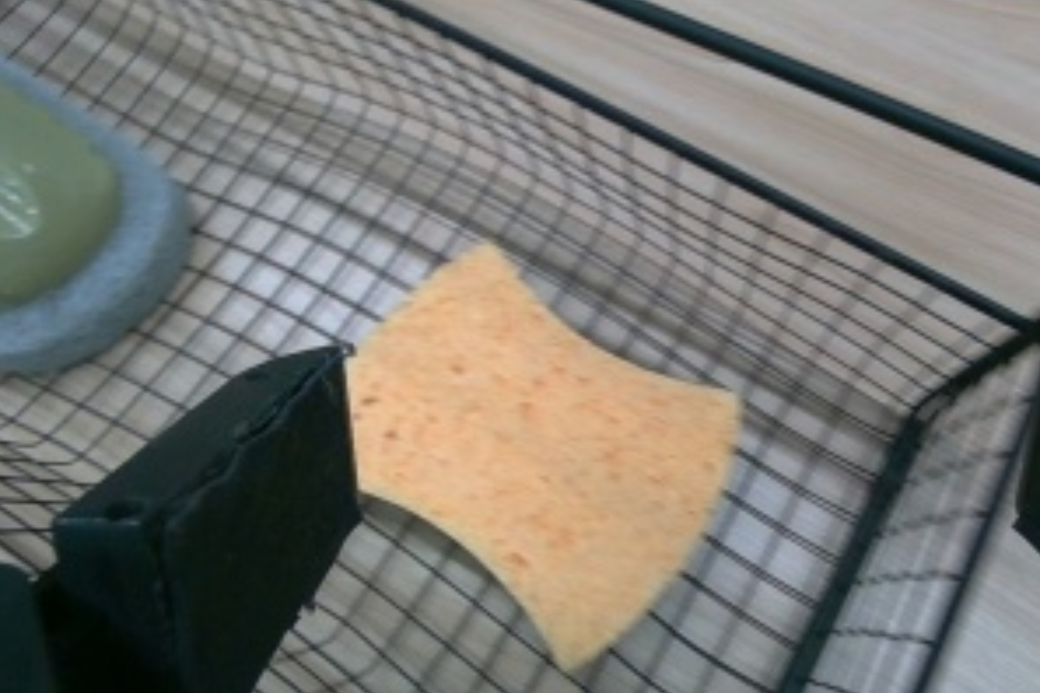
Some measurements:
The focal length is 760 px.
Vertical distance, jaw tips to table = 4 inches
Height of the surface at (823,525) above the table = 0 inches
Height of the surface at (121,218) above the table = 1 inch
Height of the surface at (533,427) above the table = 1 inch
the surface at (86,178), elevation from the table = 1 inch
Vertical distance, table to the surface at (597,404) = 1 inch
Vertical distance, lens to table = 9 inches
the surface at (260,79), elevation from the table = 0 inches
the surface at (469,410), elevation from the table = 1 inch
